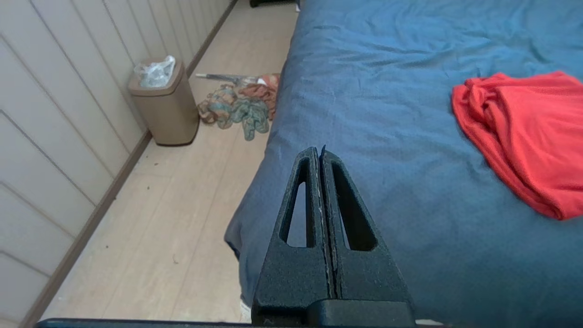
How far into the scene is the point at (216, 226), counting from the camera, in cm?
94
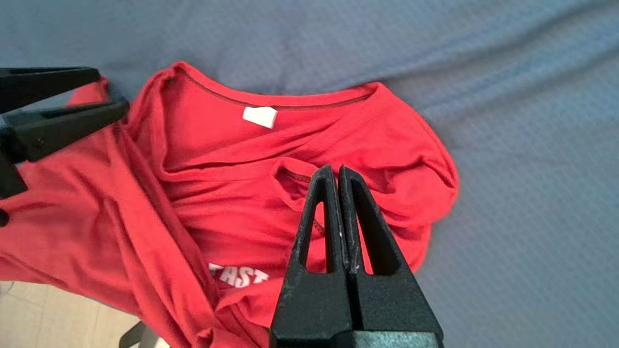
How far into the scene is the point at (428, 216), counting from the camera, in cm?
23
